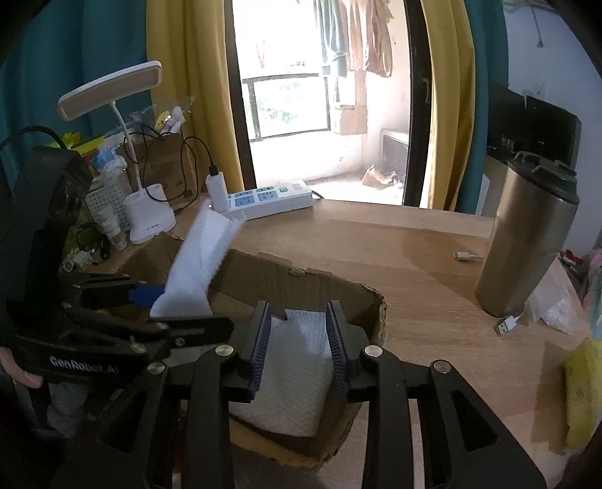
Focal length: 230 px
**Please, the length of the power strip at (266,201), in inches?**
5.7 inches

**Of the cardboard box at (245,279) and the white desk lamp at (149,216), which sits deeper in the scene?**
the white desk lamp

